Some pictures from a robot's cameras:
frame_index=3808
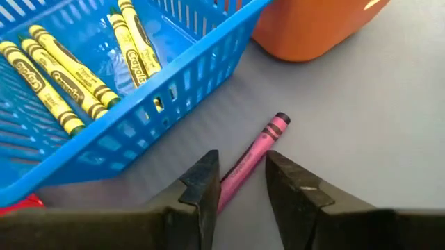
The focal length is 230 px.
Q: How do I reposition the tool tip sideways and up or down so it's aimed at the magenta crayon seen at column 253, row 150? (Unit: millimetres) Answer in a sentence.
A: That's 4 millimeters to the right and 10 millimeters up.
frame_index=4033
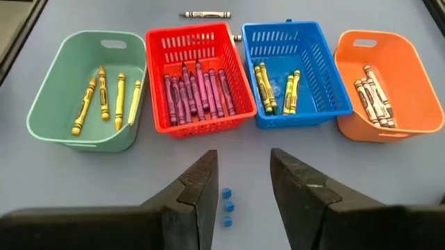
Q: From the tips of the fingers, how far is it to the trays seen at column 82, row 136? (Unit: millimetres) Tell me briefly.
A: Roughly 257 millimeters.
